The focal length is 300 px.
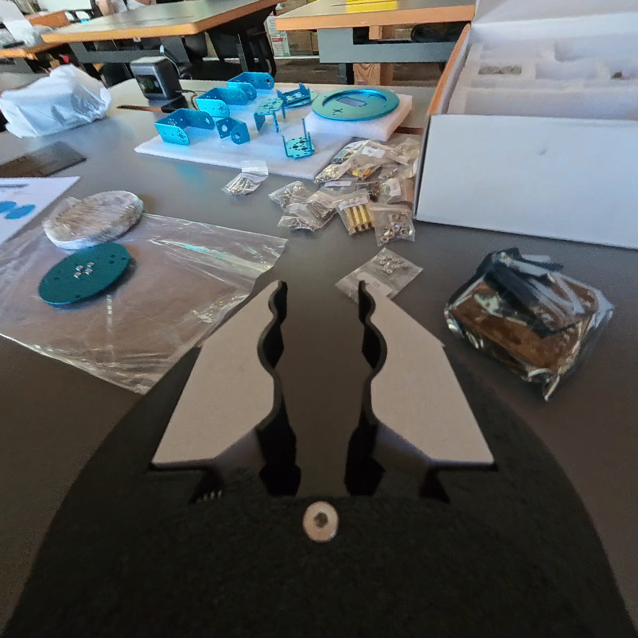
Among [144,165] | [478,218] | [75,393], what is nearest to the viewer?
[75,393]

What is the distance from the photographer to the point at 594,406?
15.9 cm

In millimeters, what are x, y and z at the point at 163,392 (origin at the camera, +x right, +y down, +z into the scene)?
(-41, 19, 80)

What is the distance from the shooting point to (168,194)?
0.37 meters

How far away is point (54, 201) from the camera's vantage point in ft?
1.29

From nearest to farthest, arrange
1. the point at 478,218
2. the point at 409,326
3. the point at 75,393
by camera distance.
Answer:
the point at 409,326 → the point at 75,393 → the point at 478,218

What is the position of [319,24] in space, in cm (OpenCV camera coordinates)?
(0.2, -99.7, 99.2)

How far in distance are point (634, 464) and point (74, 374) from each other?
338 mm

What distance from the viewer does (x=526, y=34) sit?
345 millimetres

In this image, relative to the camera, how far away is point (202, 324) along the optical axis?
9.06 inches

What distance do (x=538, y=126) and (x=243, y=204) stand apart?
266mm

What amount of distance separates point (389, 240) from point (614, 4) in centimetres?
39.5

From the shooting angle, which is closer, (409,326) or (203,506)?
(203,506)

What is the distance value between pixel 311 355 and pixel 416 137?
33.9 cm

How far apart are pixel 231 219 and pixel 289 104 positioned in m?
0.31

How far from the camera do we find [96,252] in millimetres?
300

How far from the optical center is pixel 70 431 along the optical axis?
191 millimetres

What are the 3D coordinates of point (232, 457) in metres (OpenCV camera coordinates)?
(-0.019, 0.030, 0.065)

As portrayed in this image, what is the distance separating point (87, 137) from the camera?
0.53m

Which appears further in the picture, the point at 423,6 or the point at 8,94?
the point at 423,6

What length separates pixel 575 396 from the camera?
0.536 ft

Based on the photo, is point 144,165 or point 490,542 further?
point 144,165

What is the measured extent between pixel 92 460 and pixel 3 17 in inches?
140.57
